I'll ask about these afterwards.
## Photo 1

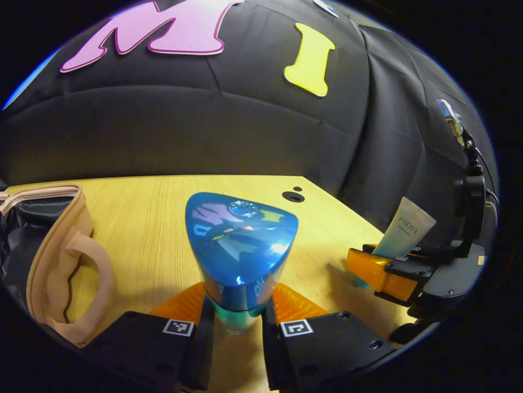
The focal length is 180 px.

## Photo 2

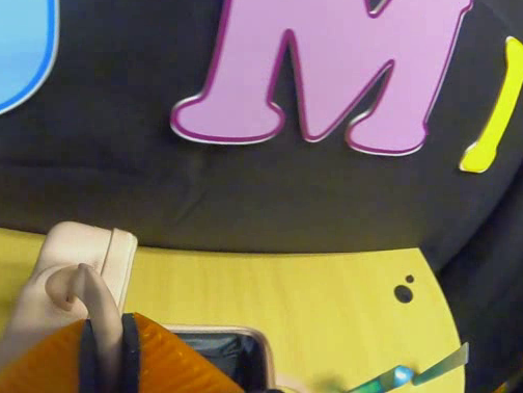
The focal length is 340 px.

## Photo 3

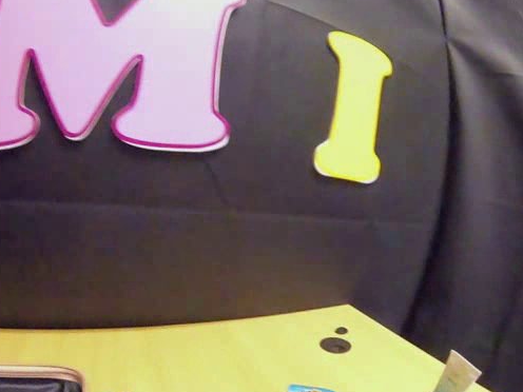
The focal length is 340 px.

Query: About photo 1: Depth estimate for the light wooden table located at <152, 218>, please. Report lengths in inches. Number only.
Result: 9.1
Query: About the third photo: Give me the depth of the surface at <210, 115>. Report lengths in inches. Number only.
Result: 16.8
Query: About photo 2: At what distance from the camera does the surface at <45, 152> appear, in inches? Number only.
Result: 11.7
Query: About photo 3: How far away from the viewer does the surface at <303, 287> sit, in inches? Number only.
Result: 23.3
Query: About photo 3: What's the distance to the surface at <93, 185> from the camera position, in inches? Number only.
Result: 15.0
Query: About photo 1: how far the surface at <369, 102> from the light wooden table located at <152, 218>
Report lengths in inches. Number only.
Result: 29.1
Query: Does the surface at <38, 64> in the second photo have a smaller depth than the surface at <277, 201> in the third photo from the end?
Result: yep
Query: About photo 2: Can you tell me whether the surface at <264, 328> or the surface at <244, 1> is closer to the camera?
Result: surface at <244, 1>
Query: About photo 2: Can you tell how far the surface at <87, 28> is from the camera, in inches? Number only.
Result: 8.3
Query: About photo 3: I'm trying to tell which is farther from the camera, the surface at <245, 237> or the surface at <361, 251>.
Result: surface at <361, 251>
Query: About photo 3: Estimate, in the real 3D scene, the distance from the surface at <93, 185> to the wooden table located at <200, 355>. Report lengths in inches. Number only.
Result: 12.3
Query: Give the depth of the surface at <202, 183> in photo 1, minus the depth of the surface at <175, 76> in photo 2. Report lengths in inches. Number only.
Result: 3.9
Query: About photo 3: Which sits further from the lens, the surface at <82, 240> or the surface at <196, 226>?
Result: surface at <196, 226>
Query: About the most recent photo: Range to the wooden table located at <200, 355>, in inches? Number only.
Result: 17.1
